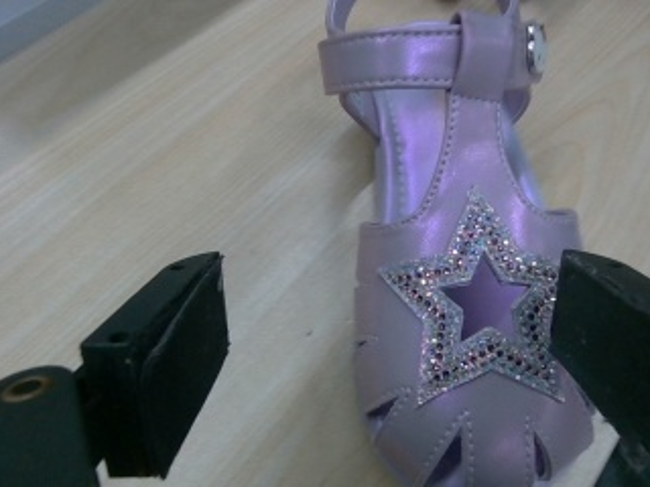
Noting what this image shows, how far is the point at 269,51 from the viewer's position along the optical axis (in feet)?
0.671

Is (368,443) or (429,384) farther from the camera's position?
(368,443)

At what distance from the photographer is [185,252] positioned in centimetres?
16.2

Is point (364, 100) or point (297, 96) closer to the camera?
point (364, 100)

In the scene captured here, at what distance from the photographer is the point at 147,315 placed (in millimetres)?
73

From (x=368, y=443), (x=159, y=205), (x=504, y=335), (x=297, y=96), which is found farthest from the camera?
(x=297, y=96)

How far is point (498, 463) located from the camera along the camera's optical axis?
0.101 meters

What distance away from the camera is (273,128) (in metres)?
0.185

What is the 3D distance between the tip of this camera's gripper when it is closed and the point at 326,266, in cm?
4.8

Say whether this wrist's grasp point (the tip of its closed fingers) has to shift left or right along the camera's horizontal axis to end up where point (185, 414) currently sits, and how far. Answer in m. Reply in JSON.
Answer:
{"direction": "left", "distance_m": 0.042}

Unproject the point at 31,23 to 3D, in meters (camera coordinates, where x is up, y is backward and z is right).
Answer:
(0.102, -0.212, -0.135)

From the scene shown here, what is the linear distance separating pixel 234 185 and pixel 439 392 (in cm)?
10.9

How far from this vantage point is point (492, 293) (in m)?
0.115

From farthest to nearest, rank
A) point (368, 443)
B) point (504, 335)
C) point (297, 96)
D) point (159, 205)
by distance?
1. point (297, 96)
2. point (159, 205)
3. point (368, 443)
4. point (504, 335)

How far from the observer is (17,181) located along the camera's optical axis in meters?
0.180

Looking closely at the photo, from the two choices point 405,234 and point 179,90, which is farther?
point 179,90

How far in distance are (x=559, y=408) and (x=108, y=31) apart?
24.0 centimetres

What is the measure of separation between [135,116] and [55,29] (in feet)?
0.238

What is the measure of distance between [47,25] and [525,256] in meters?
0.234

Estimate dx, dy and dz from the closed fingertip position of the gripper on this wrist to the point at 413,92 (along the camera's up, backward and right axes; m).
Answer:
(0.053, -0.017, 0.009)

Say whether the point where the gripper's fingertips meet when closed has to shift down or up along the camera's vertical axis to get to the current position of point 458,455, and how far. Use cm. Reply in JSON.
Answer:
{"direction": "down", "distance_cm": 4.4}

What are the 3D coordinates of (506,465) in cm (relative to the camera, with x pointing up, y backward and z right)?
(-5.3, -10.1, 4.3)

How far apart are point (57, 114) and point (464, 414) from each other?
19.7 cm

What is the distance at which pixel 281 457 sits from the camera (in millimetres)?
132

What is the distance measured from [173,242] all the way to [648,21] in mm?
242

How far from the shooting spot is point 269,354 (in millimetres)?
145

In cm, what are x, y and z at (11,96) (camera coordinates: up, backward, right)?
(6.4, -20.0, -13.5)
